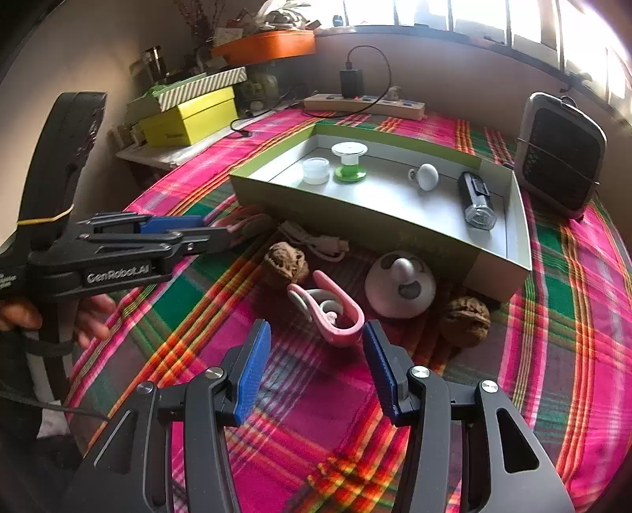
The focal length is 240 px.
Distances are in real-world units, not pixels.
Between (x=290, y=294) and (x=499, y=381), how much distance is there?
133 millimetres

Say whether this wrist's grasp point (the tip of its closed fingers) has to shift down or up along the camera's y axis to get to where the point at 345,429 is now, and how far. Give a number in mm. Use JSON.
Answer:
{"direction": "down", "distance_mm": 43}

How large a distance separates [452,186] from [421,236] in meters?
0.129

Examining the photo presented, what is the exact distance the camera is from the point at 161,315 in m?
0.152

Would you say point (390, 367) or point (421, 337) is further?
point (421, 337)

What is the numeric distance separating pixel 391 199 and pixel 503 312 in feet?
0.438

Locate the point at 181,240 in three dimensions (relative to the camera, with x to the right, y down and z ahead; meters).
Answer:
(-0.080, -0.015, 0.130)

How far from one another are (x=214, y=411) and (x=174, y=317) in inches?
4.48

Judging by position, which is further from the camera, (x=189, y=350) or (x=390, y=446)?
(x=189, y=350)

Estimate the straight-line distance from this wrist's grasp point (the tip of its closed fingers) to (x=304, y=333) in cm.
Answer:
0.8

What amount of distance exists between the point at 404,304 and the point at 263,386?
86 mm

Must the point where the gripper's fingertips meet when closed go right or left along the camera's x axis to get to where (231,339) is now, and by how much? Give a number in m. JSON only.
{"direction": "left", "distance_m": 0.051}

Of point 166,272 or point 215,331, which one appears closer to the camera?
point 166,272

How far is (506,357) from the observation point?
0.103m

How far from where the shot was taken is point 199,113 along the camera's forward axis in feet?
1.272

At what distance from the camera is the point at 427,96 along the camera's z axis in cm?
42.5

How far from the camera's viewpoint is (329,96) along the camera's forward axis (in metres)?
0.436

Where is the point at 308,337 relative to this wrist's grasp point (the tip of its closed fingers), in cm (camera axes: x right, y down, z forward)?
(-0.4, 0.4, 0.3)

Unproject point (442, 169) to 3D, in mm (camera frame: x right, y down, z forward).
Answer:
(136, -101, 219)

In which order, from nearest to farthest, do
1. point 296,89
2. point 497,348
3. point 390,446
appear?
point 390,446, point 497,348, point 296,89

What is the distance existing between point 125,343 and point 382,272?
0.627 ft

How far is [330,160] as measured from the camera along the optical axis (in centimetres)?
26.2

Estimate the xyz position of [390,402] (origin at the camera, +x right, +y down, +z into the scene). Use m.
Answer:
(0.025, 0.046, 0.069)

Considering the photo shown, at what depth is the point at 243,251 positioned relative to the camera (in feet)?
0.600

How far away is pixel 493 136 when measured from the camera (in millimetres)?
329

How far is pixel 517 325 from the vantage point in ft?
0.371

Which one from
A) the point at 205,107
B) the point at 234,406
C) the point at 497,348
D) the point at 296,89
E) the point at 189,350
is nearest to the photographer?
the point at 234,406
